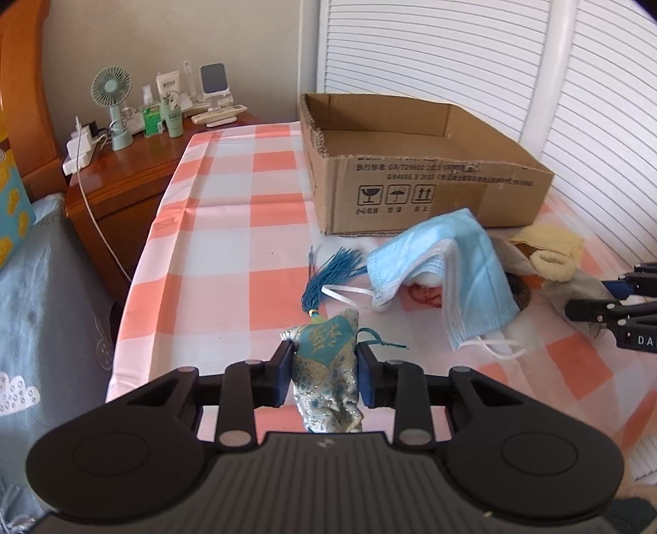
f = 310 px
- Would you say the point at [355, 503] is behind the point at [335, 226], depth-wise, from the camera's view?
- no
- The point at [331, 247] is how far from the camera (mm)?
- 264 mm
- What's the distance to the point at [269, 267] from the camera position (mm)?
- 244 mm
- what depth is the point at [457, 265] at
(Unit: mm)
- 162 mm
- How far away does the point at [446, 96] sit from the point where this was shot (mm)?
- 576 mm
